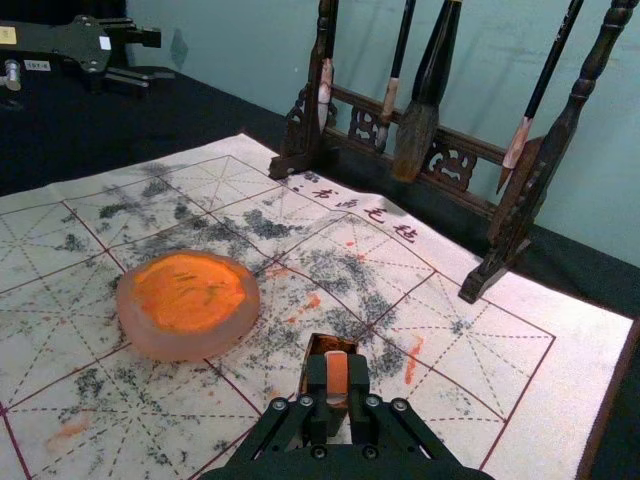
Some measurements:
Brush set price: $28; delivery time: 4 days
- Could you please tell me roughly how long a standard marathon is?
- A standard marathon is about 42.2 kilometres long.
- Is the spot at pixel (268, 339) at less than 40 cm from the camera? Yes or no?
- yes
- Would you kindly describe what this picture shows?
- A black gripper reaches over a stained calligraphy practice sheet with a grid, near a round dish of orange paint and a dark wooden rack of hanging brushes.
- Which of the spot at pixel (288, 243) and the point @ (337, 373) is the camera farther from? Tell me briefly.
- the spot at pixel (288, 243)
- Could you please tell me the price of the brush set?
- $28
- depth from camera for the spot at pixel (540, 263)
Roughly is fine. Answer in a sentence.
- The camera is 36 cm from the spot at pixel (540, 263).
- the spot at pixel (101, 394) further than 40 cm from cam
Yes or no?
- no
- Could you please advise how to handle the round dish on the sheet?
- Keep it level to avoid spilling paint
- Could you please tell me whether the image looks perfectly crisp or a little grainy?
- A little grainy
